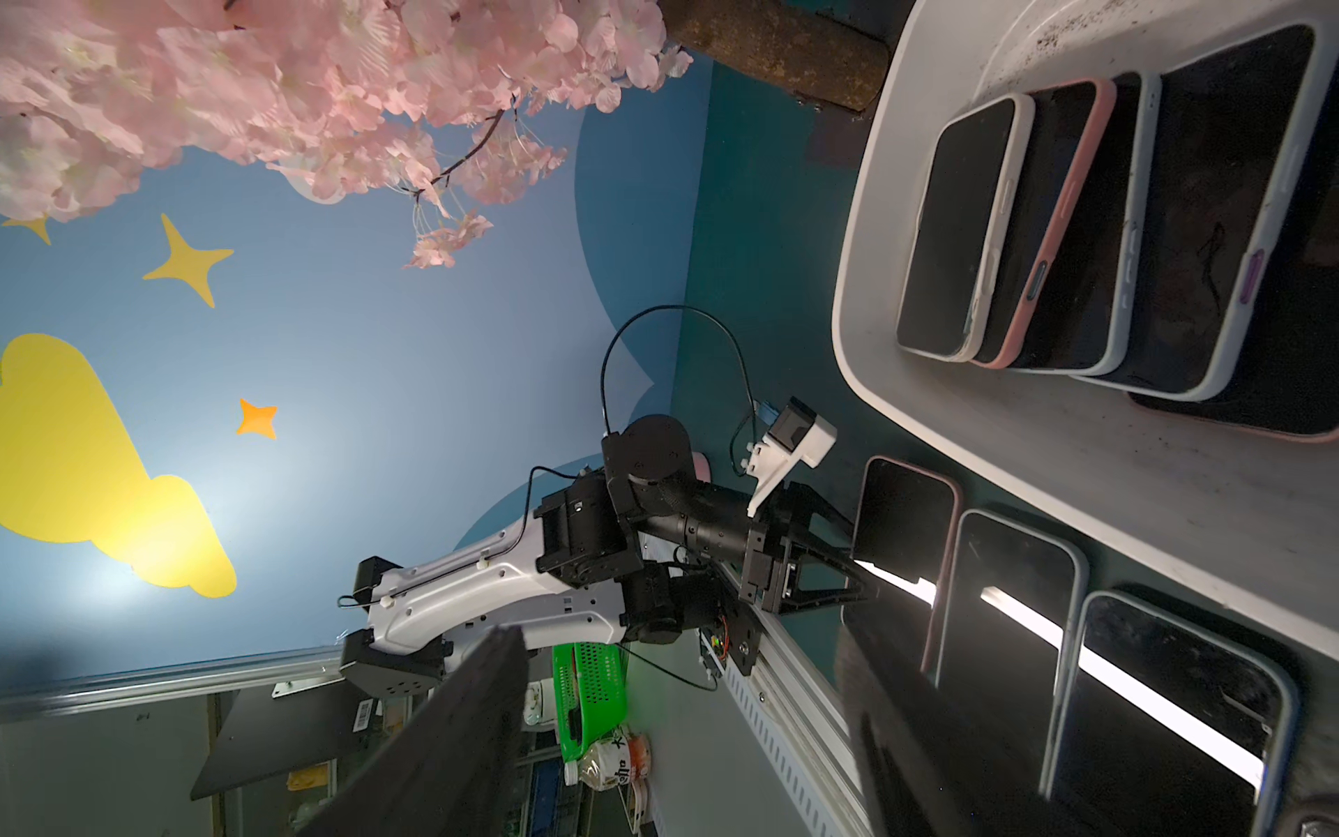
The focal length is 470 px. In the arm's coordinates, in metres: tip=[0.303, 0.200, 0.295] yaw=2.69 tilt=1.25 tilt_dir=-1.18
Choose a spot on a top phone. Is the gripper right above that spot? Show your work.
Top phone: pixel (1188, 358)
Spot straight below the gripper: (1258, 581)
Gap right in the picture ≈ 0.006 m, after correcting for the viewing angle (in raw pixels, the point is left of the landing spot)
Gap up in the picture ≈ 0.089 m
Picture right, in the arm's axes = (cos(yaw), sin(yaw)) = (cos(2.69), sin(2.69)) = (-0.900, 0.436)
Picture up, in the arm's axes = (-sin(yaw), cos(yaw)) = (-0.436, -0.900)
Move = gap right × picture right + gap up × picture up = 0.006 × (-0.900, 0.436) + 0.089 × (-0.436, -0.900) = (-0.044, -0.077) m
Goal = tip + move = (0.303, 0.200) + (-0.044, -0.077) = (0.259, 0.123) m
Distance to move = √((-0.044)² + (-0.077)²) = 0.089 m
Lined up (within 0.02 m)? 0.089 ≥ 0.02, so no
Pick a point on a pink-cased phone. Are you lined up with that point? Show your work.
Pink-cased phone: pixel (1104, 100)
Spot straight below the gripper: (1258, 581)
Gap right in the picture ≈ 0.001 m
Gap up in the picture ≈ 0.213 m
Picture right, in the arm's axes = (cos(yaw), sin(yaw)) = (cos(2.69), sin(2.69)) = (-0.900, 0.436)
Picture up, in the arm's axes = (-sin(yaw), cos(yaw)) = (-0.436, -0.900)
Move = gap right × picture right + gap up × picture up = 0.001 × (-0.900, 0.436) + 0.213 × (-0.436, -0.900) = (-0.094, -0.191) m
Goal = tip + move = (0.303, 0.200) + (-0.094, -0.191) = (0.209, 0.009) m
Distance to move = √((-0.094)² + (-0.191)²) = 0.213 m
Lined up (within 0.02 m)? 0.213 ≥ 0.02, so no
